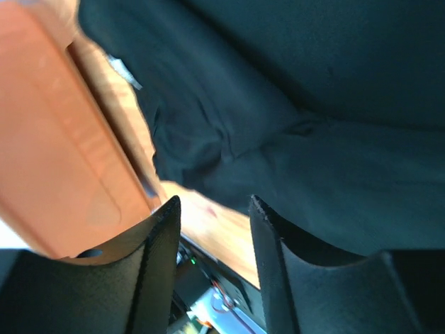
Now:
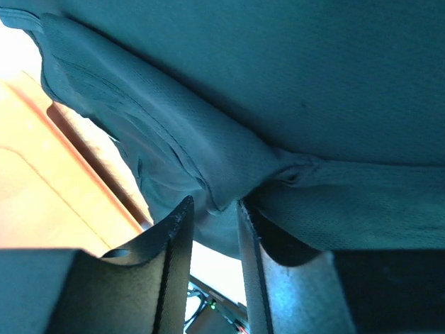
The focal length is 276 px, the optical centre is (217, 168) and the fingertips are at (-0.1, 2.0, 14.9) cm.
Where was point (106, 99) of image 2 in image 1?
[143, 44]
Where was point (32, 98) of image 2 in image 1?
[53, 32]
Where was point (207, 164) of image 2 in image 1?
[232, 116]
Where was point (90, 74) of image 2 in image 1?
[134, 17]
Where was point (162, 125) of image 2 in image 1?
[195, 76]
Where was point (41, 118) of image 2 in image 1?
[58, 55]
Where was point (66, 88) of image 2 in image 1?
[103, 27]
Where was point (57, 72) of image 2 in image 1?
[97, 10]
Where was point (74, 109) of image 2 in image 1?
[104, 48]
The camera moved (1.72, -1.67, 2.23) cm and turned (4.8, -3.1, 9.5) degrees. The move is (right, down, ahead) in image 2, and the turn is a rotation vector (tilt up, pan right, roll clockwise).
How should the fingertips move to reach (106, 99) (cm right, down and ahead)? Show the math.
In image 1: (143, 44)
Lens distortion: small
With the camera's turn undone = (143, 44) rotated by (-4.8, 3.1, -9.5) degrees = (144, 84)
Parallax in x = 144 - 106 = 38 px
Pixels from centre = 144 - 217 = -73 px
Depth = (focal length · move right - pixels from centre · move ahead) / parallax = (276 · 1.72 - (-73) · 2.23) / 38 = (474.72 - (-162.79)) / 38 = 637.51 / 38 = 16.8 cm
Right of the camera = (x - centre x) · depth / focal length = (106 - 217) · 16.8 / 276 = -6.8 cm
Down from the camera = (y - centre y) · depth / focal length = (99 - 168) · 16.8 / 276 = -4.2 cm
From the fingertips = (right, down, depth) - fingertips = (-6.8, -4.2, 16.8) - (-0.1, 2.0, 14.9) = (-6.7, -6.2, 1.9) cm
Would the fingertips close on that exact spot? no
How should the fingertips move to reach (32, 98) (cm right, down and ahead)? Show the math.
In image 1: (53, 32)
Lens distortion: small
With the camera's turn undone = (53, 32) rotated by (-4.8, 3.1, -9.5) degrees = (60, 89)
Parallax in x = 60 - 32 = 28 px
Pixels from centre = 60 - 217 = -157 px
Depth = (focal length · move right - pixels from centre · move ahead) / parallax = (276 · 1.72 - (-157) · 2.23) / 28 = (474.72 - (-350.11)) / 28 = 824.83 / 28 = 29.5 cm
Right of the camera ≈ -20.1 cm
Down from the camera ≈ -7.6 cm
From the fingertips = (right, down, depth) - fingertips = (-20.1, -7.6, 29.5) - (-0.1, 2.0, 14.9) = (-20.0, -9.6, 14.6) cm
Would the fingertips close on that exact spot? no
